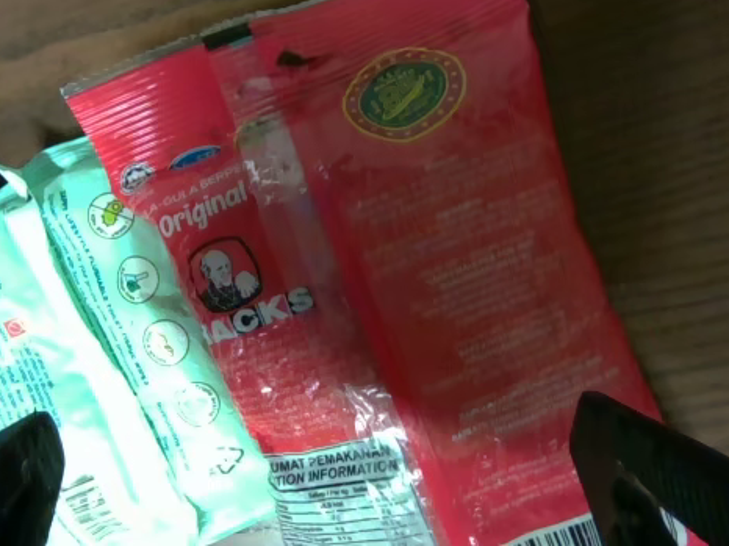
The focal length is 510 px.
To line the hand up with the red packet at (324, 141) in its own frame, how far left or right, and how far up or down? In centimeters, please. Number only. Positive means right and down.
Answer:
0.5, -4.8
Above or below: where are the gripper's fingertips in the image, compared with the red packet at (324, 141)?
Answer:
Below
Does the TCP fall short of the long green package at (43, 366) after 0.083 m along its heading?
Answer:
No
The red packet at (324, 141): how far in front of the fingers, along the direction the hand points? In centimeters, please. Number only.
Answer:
4.7
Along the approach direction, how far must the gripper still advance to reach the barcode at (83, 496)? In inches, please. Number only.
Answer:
1.3
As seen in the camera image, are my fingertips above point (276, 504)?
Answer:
Yes
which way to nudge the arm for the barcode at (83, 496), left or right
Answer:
left
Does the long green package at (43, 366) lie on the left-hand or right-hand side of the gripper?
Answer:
left
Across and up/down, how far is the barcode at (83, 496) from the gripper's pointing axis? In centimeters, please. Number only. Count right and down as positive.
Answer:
-6.4, 5.2
